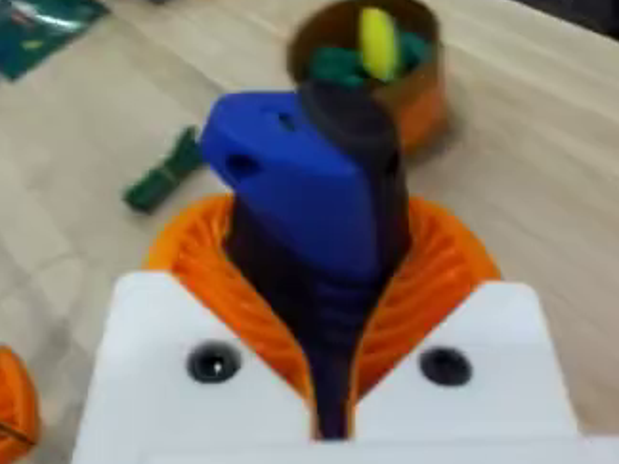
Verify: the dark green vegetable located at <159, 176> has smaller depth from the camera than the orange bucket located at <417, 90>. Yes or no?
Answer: no
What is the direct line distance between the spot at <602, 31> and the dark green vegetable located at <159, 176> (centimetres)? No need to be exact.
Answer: about 152 centimetres
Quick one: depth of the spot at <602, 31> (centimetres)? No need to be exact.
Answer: about 180 centimetres
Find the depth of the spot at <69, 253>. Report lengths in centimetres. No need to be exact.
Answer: about 68 centimetres
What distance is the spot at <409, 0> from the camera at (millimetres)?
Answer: about 615 millimetres
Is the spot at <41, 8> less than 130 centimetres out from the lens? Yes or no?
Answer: yes
